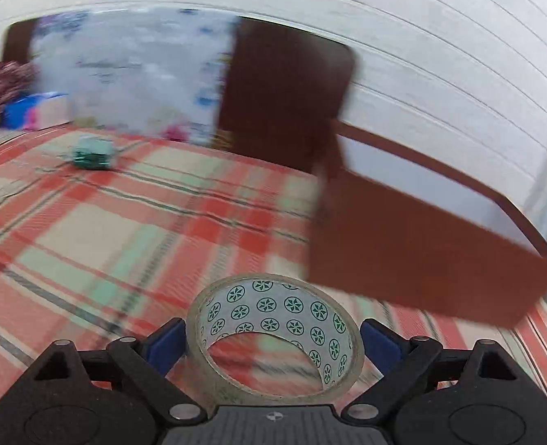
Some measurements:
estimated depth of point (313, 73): 44.5 cm
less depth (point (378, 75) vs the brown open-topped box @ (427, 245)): the brown open-topped box @ (427, 245)
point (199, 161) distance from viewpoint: 42.2 cm
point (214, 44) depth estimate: 43.4 cm
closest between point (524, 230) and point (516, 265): point (516, 265)
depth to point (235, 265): 24.8 cm
